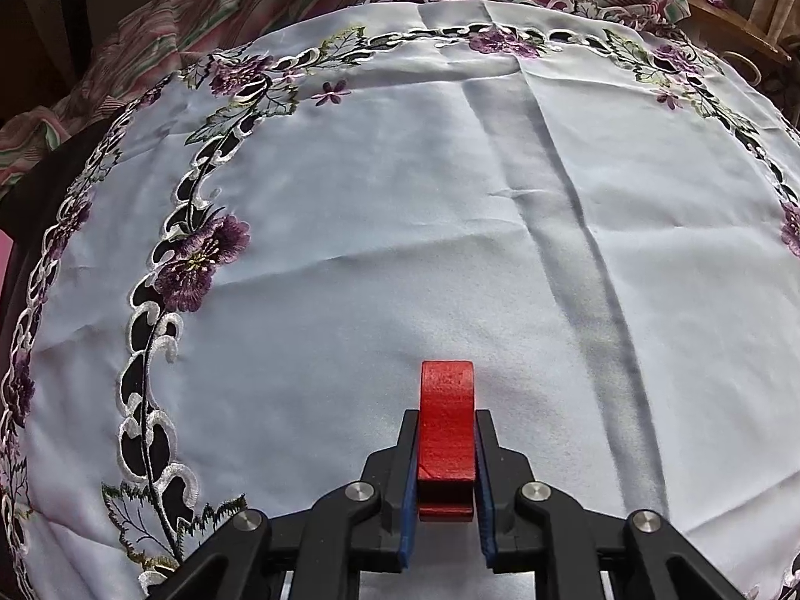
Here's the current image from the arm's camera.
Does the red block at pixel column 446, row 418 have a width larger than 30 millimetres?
No
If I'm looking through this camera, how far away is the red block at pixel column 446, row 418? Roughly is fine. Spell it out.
One hundred one millimetres
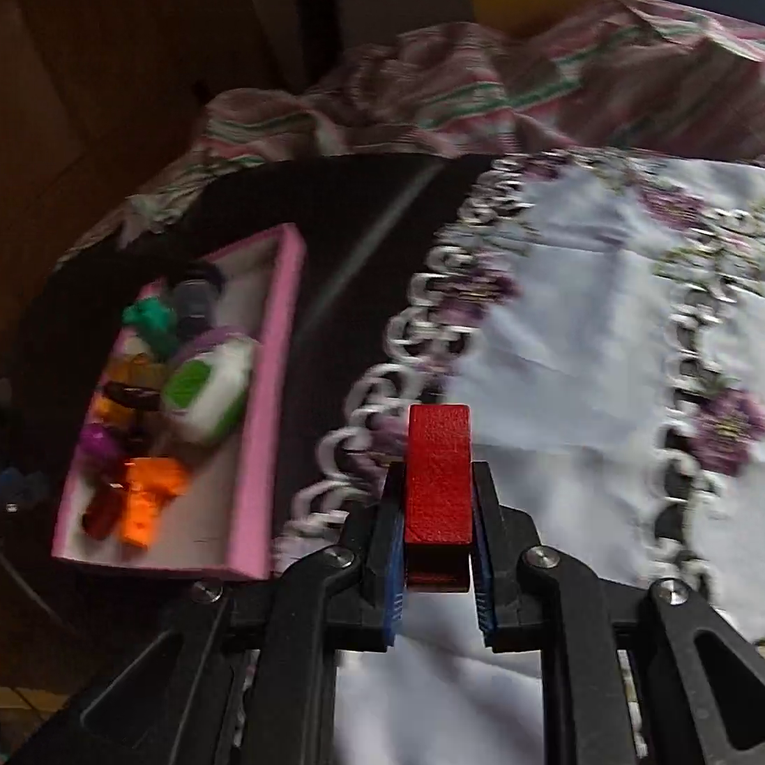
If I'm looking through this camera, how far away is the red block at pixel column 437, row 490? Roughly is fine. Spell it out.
Ninety-eight millimetres
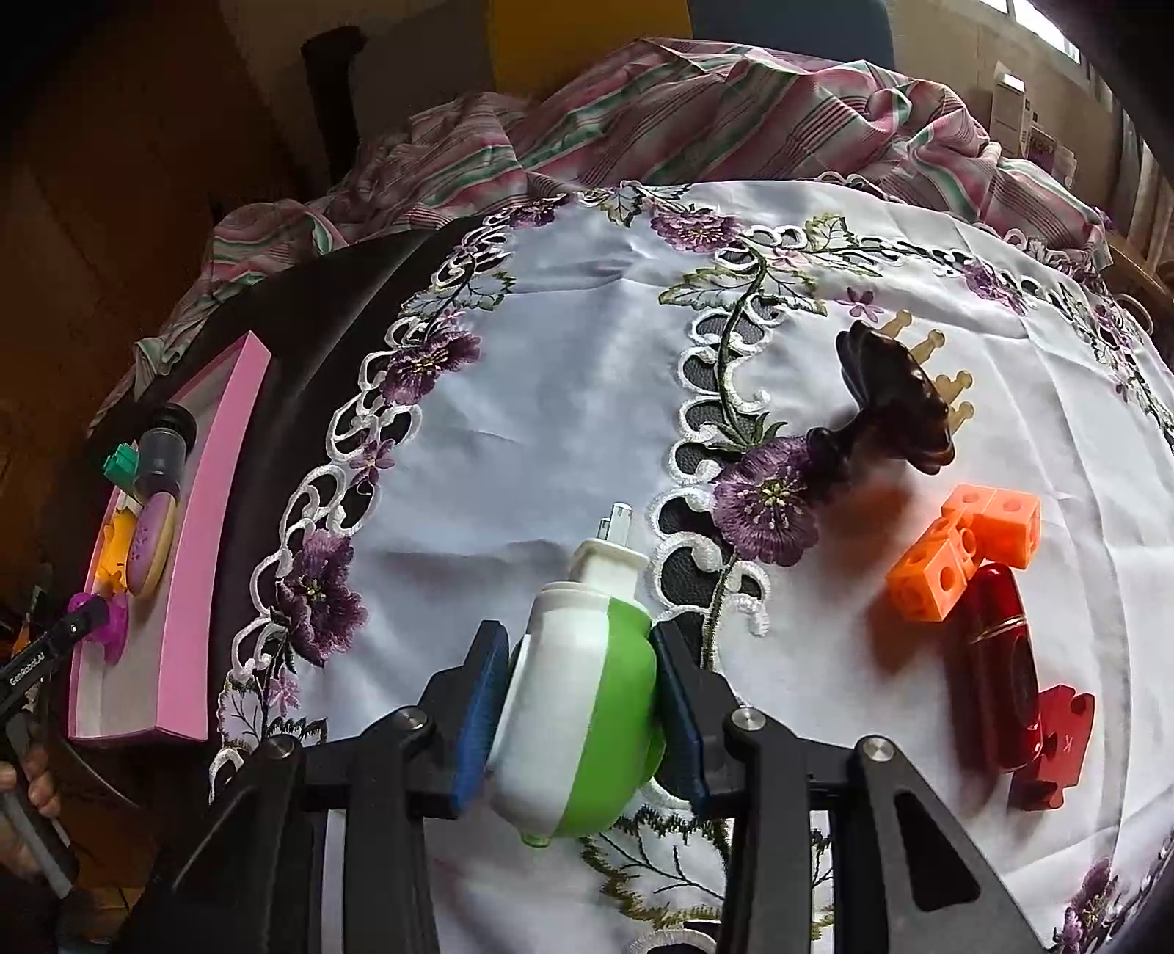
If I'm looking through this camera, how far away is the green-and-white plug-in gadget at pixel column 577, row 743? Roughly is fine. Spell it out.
Eighty-eight millimetres
